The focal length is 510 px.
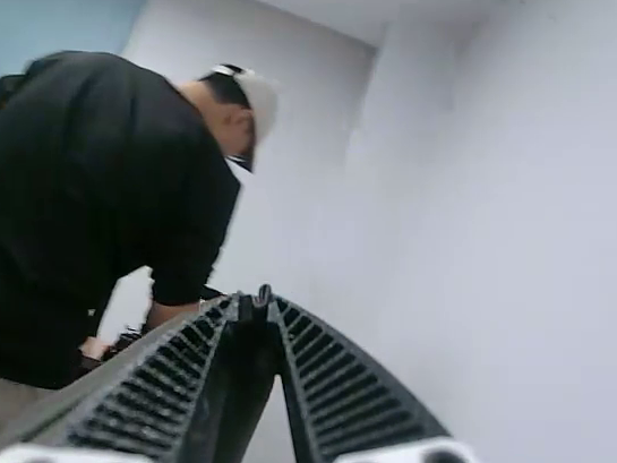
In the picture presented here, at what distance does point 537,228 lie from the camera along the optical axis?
3.068 ft

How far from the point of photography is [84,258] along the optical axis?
702 millimetres

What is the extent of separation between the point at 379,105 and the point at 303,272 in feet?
2.036

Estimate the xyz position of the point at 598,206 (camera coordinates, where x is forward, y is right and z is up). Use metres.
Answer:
(0.806, 0.440, 0.038)

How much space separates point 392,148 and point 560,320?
1.005 meters

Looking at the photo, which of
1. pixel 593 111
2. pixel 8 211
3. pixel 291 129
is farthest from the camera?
pixel 291 129

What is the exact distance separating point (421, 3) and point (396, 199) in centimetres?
73.7

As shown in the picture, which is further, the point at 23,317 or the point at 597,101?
the point at 597,101

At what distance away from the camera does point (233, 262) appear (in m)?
1.804

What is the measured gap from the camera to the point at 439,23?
187.6 cm

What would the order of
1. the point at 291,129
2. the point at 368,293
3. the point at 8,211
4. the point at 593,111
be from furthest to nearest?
the point at 291,129
the point at 368,293
the point at 593,111
the point at 8,211

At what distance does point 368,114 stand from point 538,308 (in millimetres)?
1048

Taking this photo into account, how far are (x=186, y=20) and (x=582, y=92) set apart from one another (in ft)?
5.300

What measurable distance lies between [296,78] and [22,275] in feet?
5.117

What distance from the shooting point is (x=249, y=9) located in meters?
2.107

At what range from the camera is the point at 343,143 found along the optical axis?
1.939 m

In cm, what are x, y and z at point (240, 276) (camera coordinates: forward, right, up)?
(179.6, -23.8, -15.9)

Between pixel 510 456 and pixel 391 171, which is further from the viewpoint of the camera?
pixel 391 171

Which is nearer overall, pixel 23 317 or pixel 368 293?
pixel 23 317

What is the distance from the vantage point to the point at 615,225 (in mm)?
757

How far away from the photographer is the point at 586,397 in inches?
26.89

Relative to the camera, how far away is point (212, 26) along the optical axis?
2076 mm

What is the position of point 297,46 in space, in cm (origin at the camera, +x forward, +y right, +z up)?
(207.0, -4.6, 75.1)
